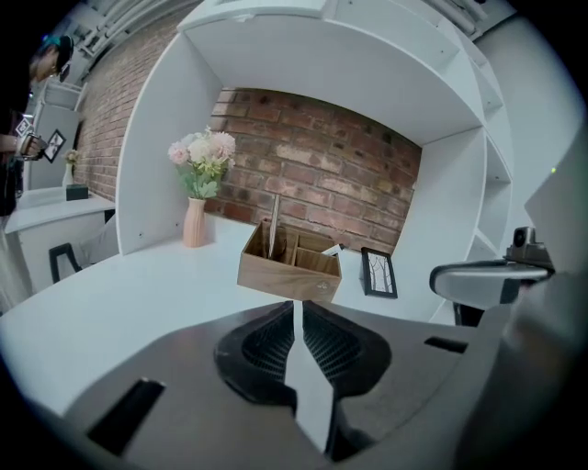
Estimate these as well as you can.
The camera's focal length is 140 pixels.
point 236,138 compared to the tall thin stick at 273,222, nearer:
tall thin stick at 273,222
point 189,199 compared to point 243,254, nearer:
point 243,254
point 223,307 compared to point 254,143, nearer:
point 223,307
